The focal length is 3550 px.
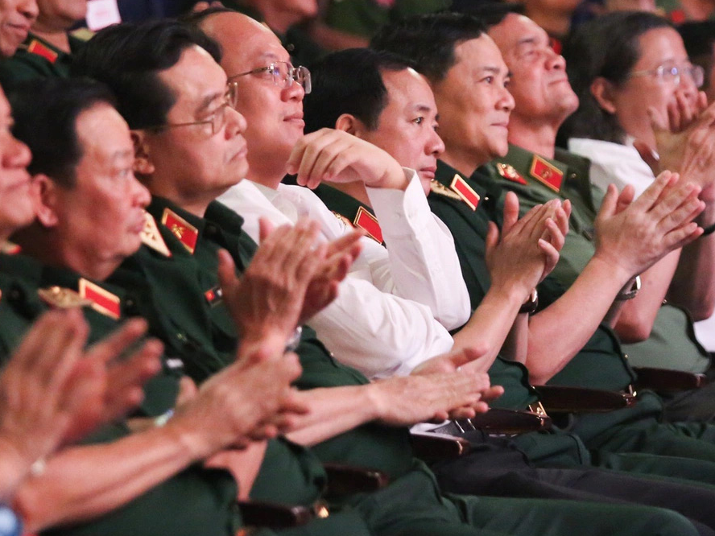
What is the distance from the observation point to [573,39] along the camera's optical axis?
9015mm

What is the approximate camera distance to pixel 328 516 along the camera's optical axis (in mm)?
5733

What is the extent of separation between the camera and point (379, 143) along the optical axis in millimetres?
7146

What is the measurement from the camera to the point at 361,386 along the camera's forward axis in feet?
19.5

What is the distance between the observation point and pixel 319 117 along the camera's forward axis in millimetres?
7346

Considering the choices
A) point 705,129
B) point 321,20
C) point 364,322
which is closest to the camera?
point 364,322

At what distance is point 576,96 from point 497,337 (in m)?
2.16

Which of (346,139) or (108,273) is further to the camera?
(346,139)

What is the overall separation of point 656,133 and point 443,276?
4.16 ft

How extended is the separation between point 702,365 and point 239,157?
2.45m

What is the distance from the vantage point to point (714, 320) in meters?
8.57

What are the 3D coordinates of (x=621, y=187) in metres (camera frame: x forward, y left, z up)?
(8.01, -0.59, 0.18)

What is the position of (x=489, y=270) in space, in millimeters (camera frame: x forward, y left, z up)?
(6882, -256, -4)

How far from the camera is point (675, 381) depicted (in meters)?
7.60

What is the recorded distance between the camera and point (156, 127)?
600 cm

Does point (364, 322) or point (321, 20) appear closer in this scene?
point (364, 322)

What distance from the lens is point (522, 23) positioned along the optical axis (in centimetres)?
831

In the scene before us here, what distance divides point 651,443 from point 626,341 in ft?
0.86

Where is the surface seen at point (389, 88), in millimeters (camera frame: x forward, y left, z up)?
(7175, -64, 364)

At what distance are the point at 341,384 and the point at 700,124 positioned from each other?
5.21ft

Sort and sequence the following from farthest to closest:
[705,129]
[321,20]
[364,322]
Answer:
[321,20], [705,129], [364,322]

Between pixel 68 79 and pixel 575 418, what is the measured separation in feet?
7.82

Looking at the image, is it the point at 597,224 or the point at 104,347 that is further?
the point at 597,224
